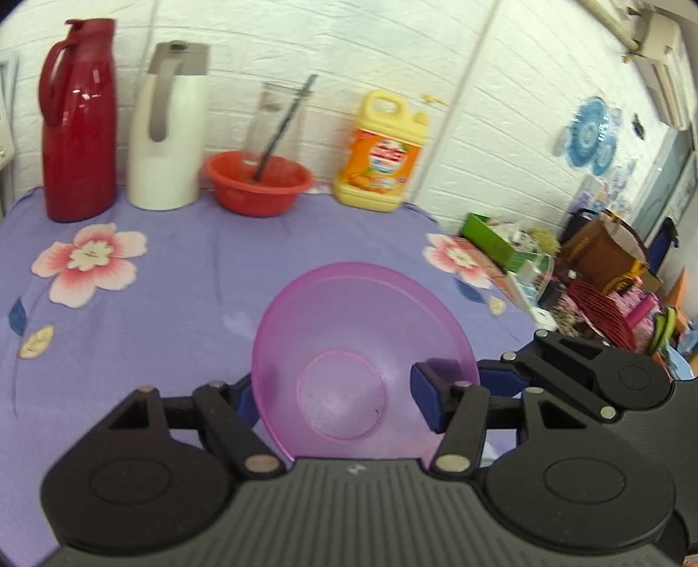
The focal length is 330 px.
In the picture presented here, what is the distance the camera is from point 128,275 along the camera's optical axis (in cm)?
30.1

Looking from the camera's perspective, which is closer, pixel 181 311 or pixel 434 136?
pixel 181 311

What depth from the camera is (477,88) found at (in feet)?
2.123

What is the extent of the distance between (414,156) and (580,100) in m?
0.777

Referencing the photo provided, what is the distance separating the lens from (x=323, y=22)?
44.1 cm

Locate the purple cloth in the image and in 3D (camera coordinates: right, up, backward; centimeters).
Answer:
[183,271], at (-20.6, 2.2, -34.1)

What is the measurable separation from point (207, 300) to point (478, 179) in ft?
2.659

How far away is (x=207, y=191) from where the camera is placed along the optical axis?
1.654ft

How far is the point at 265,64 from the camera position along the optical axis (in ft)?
1.518

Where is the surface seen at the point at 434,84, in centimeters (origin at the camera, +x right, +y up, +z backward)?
(16.7, 46.2, -61.1)

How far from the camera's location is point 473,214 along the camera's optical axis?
0.939 metres

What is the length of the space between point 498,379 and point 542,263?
761 mm

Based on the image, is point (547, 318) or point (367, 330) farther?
point (547, 318)

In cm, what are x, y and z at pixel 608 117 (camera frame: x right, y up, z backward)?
(100.1, 69.4, -87.9)

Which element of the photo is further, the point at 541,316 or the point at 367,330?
the point at 541,316

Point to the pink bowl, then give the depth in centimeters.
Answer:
(358,349), 14.6 centimeters

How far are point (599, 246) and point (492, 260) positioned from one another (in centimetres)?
41.6

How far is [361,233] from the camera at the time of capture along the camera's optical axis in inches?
21.54

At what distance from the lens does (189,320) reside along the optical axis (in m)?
0.292
